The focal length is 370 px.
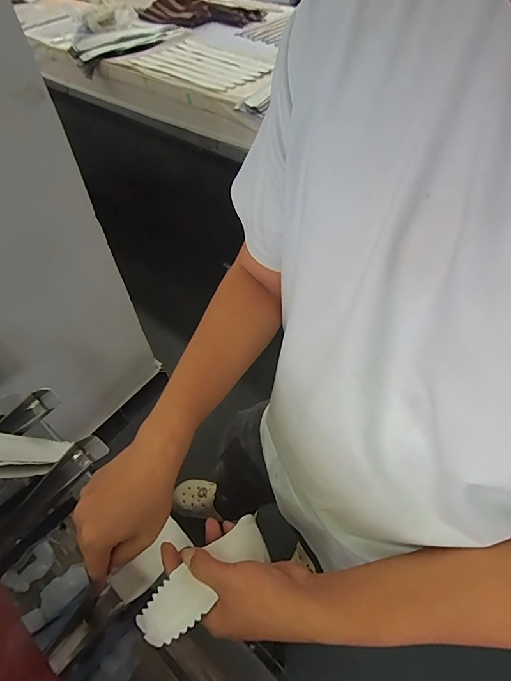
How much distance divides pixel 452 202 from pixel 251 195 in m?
0.221

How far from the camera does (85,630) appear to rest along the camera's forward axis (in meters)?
0.355

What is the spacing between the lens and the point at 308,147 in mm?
259

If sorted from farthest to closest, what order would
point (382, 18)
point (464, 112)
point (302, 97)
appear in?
1. point (302, 97)
2. point (382, 18)
3. point (464, 112)

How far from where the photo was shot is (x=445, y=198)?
19.0 cm

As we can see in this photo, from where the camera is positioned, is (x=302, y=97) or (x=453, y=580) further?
(x=453, y=580)

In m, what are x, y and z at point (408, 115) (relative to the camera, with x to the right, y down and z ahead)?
(0.080, -0.118, 0.196)

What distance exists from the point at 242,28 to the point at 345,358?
2.169m

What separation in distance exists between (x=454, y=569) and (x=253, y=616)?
0.550ft

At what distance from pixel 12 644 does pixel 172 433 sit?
0.248 m

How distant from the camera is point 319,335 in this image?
0.960ft

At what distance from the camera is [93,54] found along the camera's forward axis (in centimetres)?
154.5

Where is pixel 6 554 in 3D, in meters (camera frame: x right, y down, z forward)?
(-0.265, 0.228, 0.398)

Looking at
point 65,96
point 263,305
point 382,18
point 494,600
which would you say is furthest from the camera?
point 65,96

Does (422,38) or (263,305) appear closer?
(422,38)

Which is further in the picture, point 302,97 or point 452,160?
point 302,97

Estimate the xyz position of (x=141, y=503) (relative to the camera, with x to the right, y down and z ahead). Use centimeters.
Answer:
(-9.7, 13.9, 31.9)

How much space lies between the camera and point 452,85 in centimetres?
17.5

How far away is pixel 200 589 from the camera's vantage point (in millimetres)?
329

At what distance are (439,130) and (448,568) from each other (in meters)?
0.322

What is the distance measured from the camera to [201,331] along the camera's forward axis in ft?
1.308

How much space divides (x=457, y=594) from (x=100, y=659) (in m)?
0.319

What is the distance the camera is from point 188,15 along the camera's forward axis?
1852 mm
